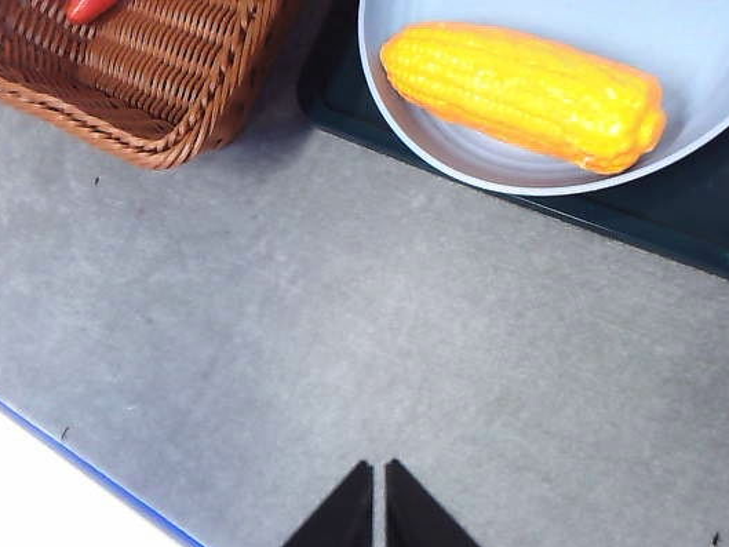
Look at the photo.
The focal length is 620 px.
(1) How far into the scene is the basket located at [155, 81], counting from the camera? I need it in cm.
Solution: Roughly 37.7 cm from the viewpoint.
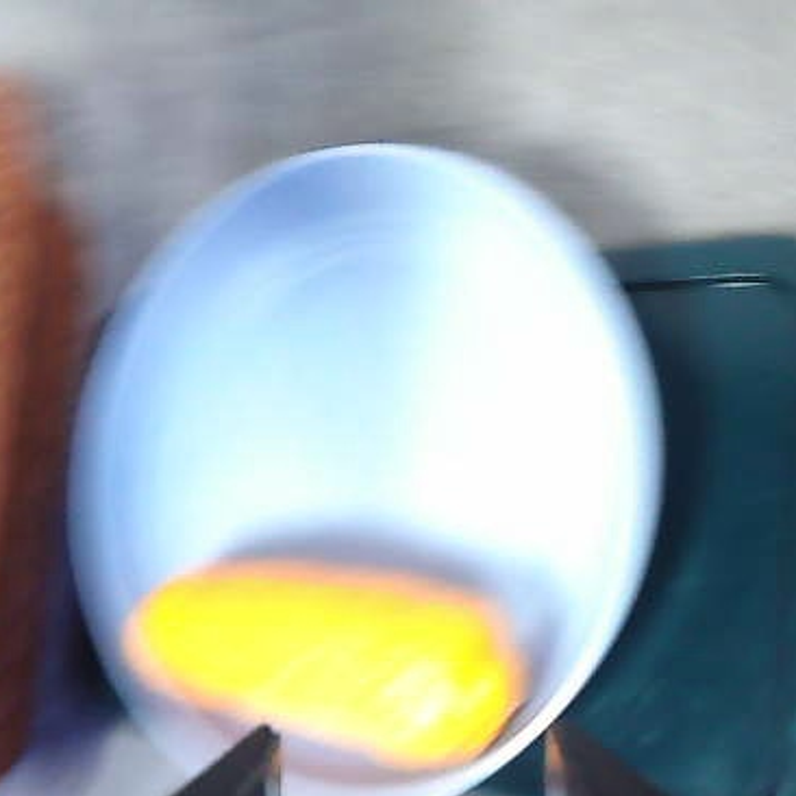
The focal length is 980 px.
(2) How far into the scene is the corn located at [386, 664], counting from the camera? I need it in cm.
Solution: Roughly 25.2 cm from the viewpoint.
